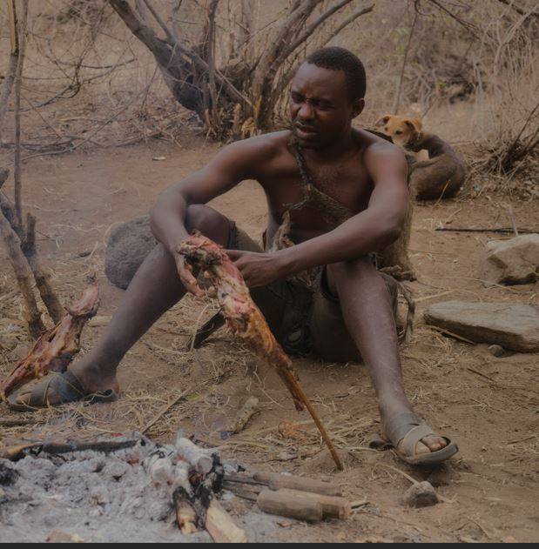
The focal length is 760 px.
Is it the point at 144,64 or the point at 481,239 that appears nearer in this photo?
the point at 481,239

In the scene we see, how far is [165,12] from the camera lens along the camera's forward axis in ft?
22.1

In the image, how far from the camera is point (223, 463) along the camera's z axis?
7.73 ft

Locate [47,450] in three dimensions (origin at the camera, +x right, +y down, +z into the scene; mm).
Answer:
(-695, 551, 2381)

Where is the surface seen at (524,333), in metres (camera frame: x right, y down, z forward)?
(1.22, 0.28, 3.62)

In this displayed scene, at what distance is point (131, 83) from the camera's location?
721cm

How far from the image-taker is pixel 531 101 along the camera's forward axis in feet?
21.5

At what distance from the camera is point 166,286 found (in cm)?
292

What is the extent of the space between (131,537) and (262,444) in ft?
2.83

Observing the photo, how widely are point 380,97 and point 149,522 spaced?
747 cm

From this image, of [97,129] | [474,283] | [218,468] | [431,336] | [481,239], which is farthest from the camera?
[97,129]

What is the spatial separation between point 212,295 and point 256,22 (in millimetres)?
4852

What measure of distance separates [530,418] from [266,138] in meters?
1.53

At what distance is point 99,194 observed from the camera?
19.2ft

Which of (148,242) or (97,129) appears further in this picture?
(97,129)

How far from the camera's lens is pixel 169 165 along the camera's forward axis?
655 centimetres

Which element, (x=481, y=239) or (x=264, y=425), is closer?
(x=264, y=425)

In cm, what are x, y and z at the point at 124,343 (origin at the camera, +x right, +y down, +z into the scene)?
(-57, 27, 298)

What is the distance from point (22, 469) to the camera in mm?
2219

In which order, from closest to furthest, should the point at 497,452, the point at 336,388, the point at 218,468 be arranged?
the point at 218,468 → the point at 497,452 → the point at 336,388

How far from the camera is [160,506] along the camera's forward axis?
2.01 m

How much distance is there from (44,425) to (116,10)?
429cm

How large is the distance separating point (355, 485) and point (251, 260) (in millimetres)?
796
